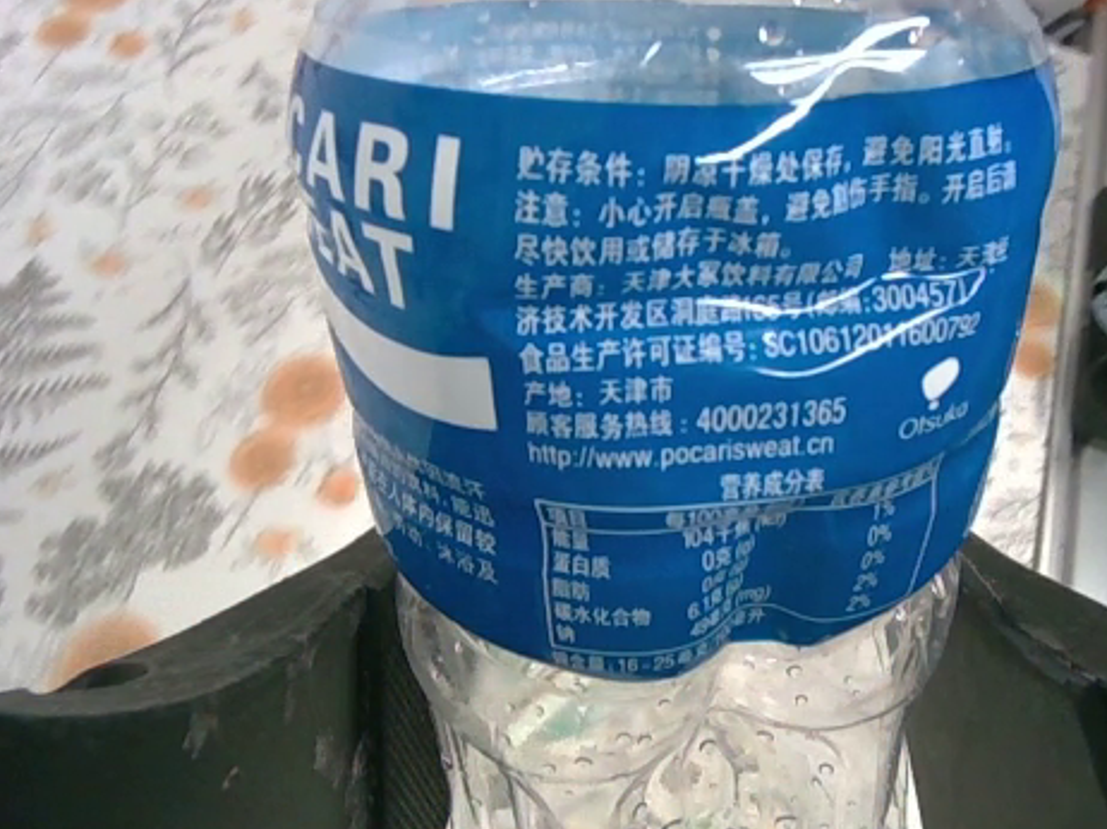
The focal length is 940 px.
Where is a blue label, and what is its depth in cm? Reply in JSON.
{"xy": [676, 355], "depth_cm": 6.1}
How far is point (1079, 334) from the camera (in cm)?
55.1
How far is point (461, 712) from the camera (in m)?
0.092
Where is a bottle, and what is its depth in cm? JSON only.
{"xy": [676, 123], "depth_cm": 5.5}
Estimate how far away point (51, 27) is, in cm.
56.4
